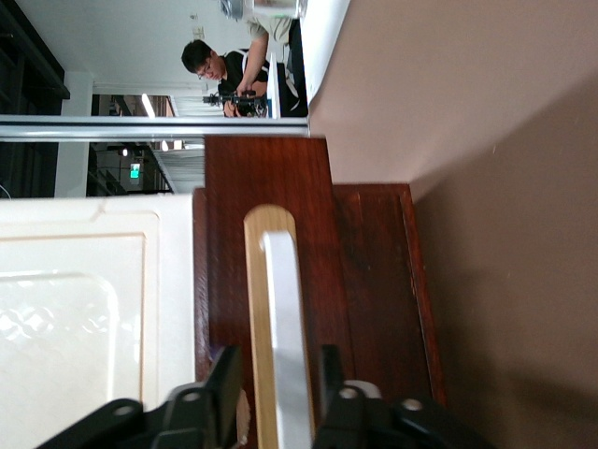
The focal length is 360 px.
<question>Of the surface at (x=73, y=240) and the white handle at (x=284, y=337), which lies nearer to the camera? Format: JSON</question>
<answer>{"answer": "white handle at (x=284, y=337)"}</answer>
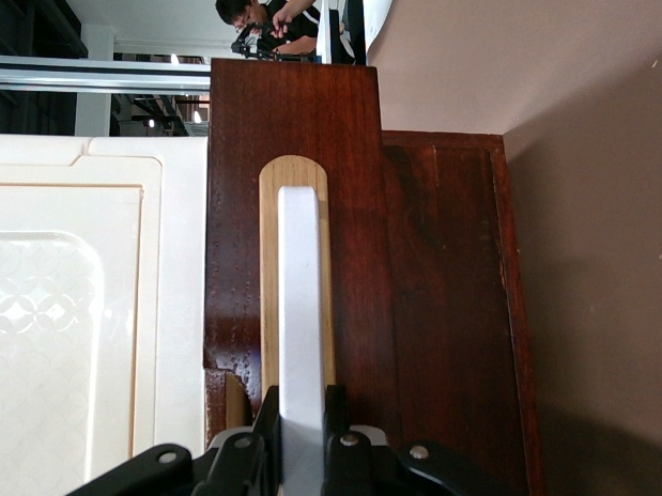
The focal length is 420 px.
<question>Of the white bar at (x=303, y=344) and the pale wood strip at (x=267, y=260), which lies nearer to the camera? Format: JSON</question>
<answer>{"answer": "white bar"}</answer>
